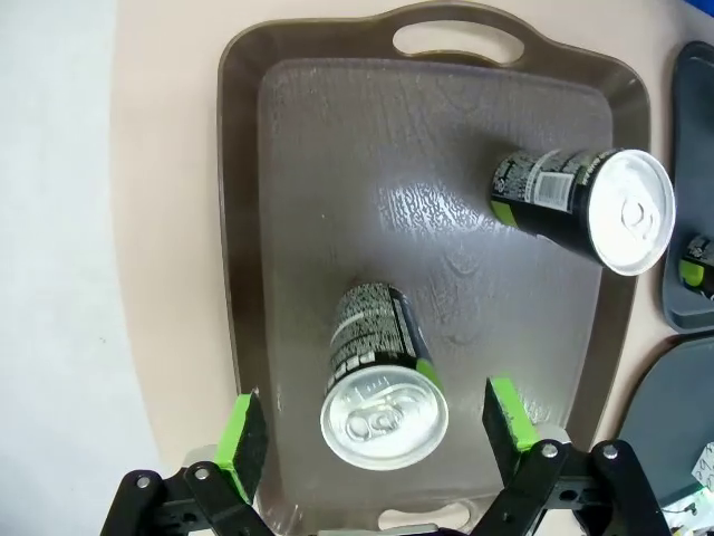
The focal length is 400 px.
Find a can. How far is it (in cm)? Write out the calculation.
Pixel: (385, 412)
Edges: (331, 370), (439, 384)
Apparent size = sqrt((439 - 331)**2 + (384 - 370)**2) = 109 px
True size ~ 4.5 cm
Depth = focal length * true size / apparent size = 400 * 4.5 / 109 = 16.5 cm
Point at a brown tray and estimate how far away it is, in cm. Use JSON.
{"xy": [360, 147], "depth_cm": 24.1}
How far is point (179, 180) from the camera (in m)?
0.24
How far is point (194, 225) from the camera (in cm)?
25.0
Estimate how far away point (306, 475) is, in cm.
31.1
